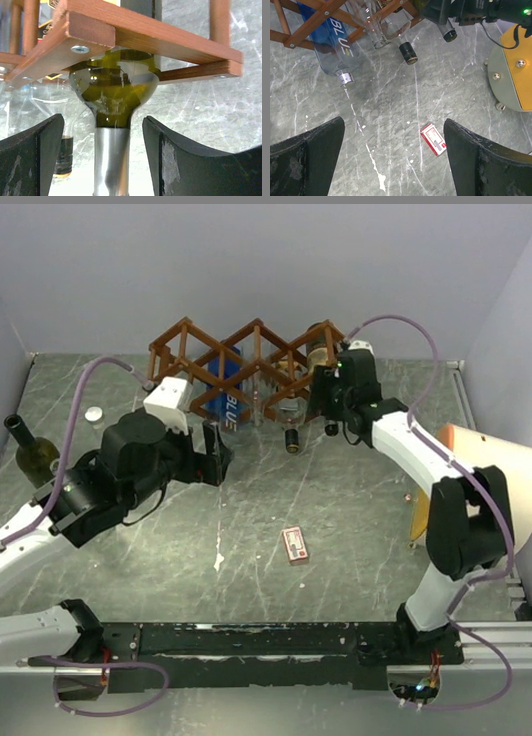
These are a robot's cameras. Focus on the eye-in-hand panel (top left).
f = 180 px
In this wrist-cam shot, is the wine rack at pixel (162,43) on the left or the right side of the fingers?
right
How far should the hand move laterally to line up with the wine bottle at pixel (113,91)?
right 0.3 in
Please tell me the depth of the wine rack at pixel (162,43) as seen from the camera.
approx. 3.4 in
